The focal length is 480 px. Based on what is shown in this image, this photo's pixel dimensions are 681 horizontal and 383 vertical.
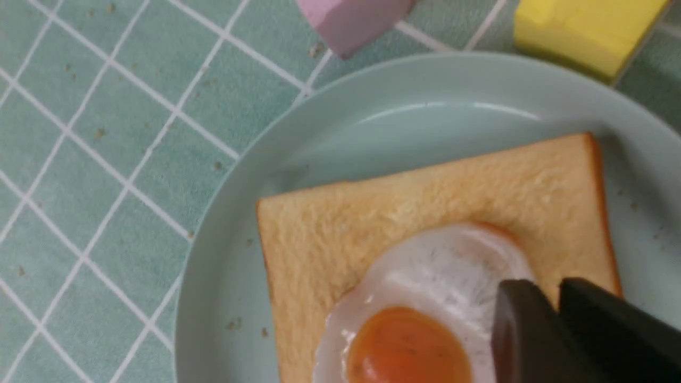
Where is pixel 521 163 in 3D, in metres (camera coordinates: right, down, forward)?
(0.053, -0.012, 0.151)

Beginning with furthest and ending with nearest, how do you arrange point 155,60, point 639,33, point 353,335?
point 155,60 → point 353,335 → point 639,33

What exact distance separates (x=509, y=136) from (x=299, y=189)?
0.081m

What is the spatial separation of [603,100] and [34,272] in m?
0.258

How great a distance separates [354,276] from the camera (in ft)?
0.542

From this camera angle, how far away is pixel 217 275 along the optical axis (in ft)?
0.638

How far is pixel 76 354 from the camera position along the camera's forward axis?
0.224 m

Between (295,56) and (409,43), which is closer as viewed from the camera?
(409,43)

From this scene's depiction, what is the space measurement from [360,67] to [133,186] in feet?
0.394

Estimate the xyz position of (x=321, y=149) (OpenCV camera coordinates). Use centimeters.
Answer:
(-1.2, -2.0, 19.1)

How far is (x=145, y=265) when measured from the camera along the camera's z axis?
0.219 metres

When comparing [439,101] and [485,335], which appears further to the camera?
[439,101]

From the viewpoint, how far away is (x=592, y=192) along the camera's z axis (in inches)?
5.69

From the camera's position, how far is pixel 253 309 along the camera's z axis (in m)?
0.193

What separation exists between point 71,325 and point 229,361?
0.091m

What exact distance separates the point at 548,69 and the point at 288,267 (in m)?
0.109

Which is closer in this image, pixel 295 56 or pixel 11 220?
pixel 295 56

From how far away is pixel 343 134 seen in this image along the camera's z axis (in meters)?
0.189

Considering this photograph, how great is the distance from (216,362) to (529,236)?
0.126 meters

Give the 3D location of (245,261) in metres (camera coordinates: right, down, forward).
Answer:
(-0.043, 0.025, 0.195)

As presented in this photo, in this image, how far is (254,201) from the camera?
0.194m

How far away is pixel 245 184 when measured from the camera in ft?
0.630

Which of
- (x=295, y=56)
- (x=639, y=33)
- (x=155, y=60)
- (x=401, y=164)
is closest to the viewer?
(x=639, y=33)
